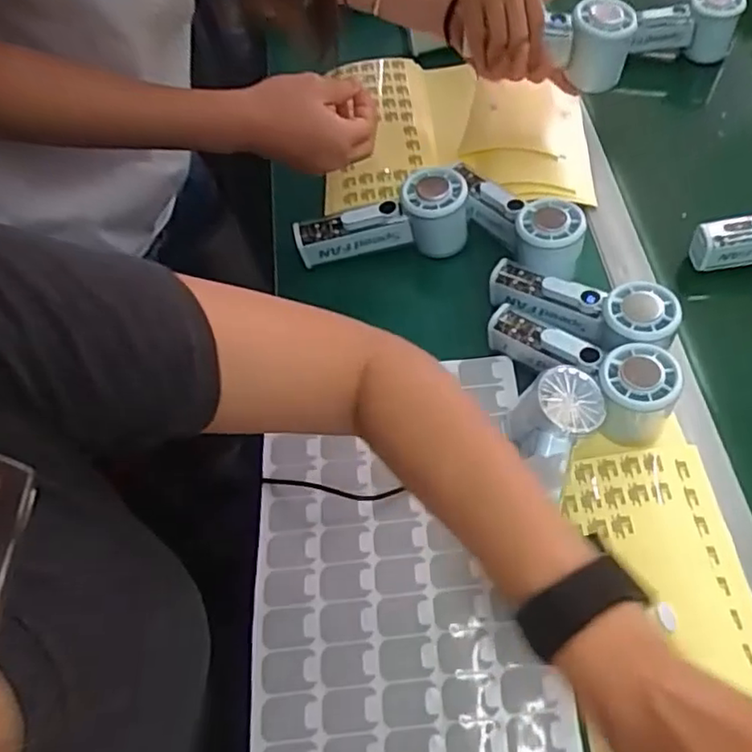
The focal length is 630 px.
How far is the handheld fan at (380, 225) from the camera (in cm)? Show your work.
Edges: (292, 227), (467, 214)
True size ≈ 15.9 cm
Size in the image = sqrt((467 - 292)^2 + (227 - 214)^2) = 175 px
Distance from the camera = focal length * true size / size in the image = 630 * 15.9 / 175 = 57.2 cm
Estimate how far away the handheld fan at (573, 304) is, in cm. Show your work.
Edges: (488, 293), (680, 325)
True size ≈ 15.8 cm
Size in the image = sqrt((680 - 488)^2 + (325 - 293)^2) = 195 px
Distance from the camera = focal length * true size / size in the image = 630 * 15.8 / 195 = 51.0 cm
